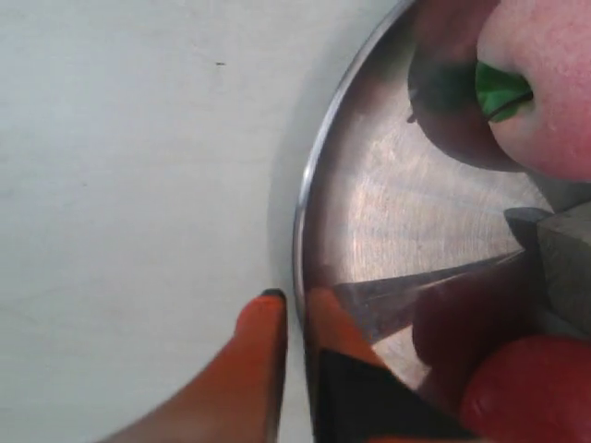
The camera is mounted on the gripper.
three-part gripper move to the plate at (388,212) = 0.035 m to the right; 0.007 m up; 0.061 m forward
